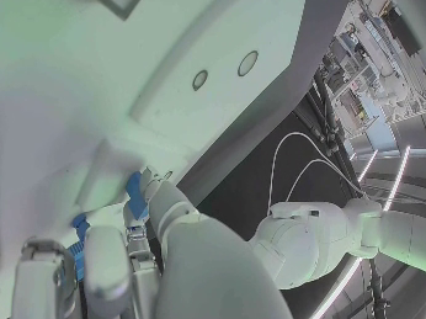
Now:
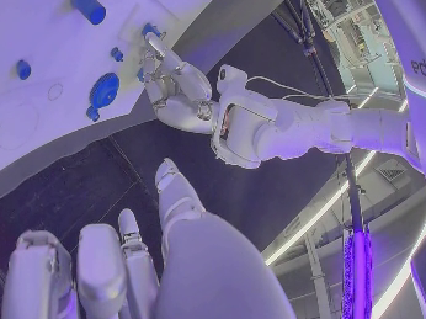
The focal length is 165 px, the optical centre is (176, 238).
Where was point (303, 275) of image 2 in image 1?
out of view
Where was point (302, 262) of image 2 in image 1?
out of view
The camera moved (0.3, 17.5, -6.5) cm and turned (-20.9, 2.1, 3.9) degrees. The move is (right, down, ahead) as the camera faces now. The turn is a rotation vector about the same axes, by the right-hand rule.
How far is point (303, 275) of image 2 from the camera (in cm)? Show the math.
In image 1: out of view, so can't triangulate
Depth by eye ~ 230.9 cm
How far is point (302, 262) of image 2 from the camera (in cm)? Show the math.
In image 1: out of view, so can't triangulate
Depth by eye ~ 245.4 cm
